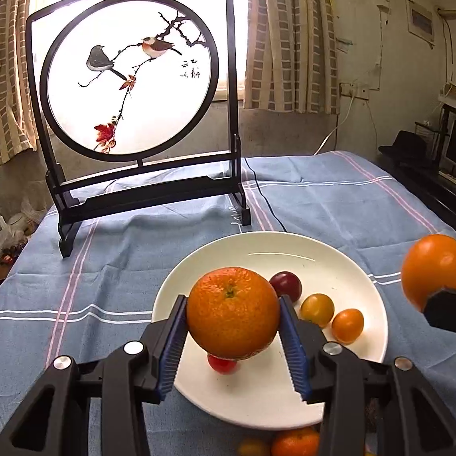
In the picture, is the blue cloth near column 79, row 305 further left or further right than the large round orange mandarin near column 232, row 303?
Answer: Left
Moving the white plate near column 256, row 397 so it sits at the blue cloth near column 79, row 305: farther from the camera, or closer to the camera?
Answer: Farther
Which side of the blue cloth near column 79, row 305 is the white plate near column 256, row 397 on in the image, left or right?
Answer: Right
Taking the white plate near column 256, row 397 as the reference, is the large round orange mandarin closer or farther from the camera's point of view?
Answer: Closer
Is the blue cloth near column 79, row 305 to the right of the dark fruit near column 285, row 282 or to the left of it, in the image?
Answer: Left
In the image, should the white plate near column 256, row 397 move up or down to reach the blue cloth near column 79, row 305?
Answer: Up
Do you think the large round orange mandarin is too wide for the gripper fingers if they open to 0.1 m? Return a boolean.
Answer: False
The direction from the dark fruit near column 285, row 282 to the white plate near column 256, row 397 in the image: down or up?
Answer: Down
